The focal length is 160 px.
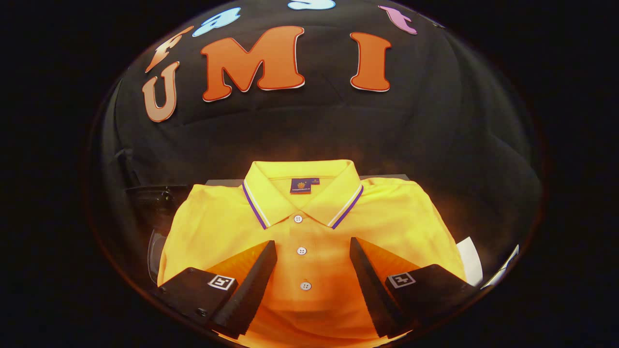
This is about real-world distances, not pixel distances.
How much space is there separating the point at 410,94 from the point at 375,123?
0.241 metres

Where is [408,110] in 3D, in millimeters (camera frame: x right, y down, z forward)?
(410, -328, 520)

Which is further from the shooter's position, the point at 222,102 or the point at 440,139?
the point at 440,139

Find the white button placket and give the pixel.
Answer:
[301, 250]

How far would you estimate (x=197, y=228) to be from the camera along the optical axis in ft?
0.516

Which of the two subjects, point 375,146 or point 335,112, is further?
point 375,146

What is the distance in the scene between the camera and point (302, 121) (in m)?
0.531

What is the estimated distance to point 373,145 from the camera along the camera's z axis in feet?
2.053

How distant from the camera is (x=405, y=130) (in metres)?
0.584

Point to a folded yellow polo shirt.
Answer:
(309,226)

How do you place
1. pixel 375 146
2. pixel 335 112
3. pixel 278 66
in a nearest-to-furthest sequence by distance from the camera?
pixel 278 66 → pixel 335 112 → pixel 375 146

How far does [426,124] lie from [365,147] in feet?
1.179

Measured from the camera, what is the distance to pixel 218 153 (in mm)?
563

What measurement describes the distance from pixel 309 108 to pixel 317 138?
5.62 inches

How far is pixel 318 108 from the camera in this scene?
1.653 feet

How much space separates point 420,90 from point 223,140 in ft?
2.898

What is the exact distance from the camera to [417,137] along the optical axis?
606 mm

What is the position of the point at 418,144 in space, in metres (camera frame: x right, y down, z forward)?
(0.519, -0.182, 0.634)

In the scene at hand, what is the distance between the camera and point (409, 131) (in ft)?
1.927
